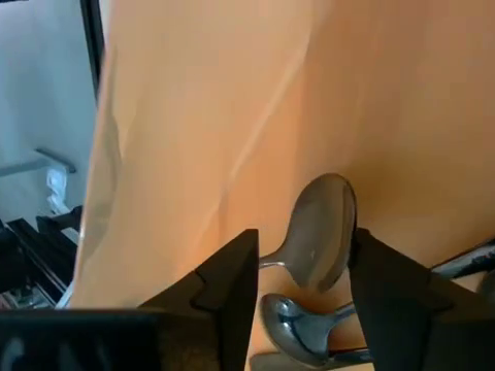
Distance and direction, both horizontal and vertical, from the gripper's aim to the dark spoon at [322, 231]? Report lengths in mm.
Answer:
right by 7 mm, then up by 1 mm
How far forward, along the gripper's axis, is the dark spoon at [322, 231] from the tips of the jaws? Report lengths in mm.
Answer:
6 mm
